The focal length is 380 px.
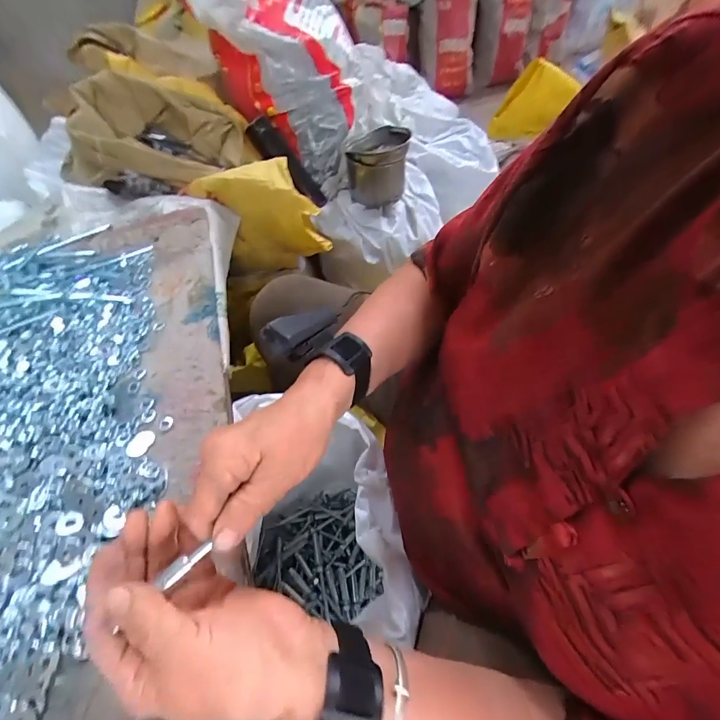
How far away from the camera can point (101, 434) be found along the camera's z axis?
381 mm

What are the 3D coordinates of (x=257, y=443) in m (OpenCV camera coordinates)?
(-0.067, 0.055, 0.246)

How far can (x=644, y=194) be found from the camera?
19.1 centimetres

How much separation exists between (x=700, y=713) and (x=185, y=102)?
975 millimetres

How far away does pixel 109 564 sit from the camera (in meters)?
0.230

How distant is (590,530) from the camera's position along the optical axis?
0.201 metres

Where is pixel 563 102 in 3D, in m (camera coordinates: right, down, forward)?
(0.852, -1.077, 1.578)

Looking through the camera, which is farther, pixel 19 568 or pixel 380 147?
pixel 380 147

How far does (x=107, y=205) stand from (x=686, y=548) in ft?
2.680

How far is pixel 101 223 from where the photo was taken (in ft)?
1.960

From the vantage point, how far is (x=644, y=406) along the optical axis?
0.171 metres

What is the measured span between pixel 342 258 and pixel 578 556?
0.744m

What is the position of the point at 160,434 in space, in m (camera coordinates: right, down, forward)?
(-0.202, 0.075, 0.383)

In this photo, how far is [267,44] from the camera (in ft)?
2.473

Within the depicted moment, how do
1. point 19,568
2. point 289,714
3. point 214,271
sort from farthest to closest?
point 214,271 > point 19,568 > point 289,714

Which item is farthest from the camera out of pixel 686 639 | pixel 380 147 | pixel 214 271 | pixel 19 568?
pixel 380 147

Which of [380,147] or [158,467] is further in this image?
[380,147]

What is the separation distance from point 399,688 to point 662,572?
6.25 inches

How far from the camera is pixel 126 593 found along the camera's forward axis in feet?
0.708

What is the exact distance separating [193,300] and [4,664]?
369 millimetres

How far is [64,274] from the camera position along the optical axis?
0.509 meters

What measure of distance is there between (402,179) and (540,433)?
815 millimetres

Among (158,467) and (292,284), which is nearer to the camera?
(158,467)
